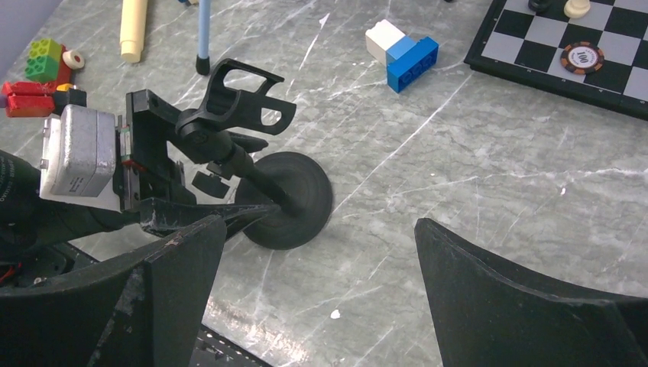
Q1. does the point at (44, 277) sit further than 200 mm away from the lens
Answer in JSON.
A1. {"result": true}

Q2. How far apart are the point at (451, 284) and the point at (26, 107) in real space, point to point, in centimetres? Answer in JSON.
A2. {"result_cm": 22.7}

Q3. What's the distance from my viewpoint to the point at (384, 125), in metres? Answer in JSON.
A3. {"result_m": 0.396}

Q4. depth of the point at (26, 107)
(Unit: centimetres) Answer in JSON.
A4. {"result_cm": 17.7}

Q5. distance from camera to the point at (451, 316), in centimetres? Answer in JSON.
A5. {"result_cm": 10.4}

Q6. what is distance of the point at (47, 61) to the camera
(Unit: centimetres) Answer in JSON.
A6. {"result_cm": 48.2}

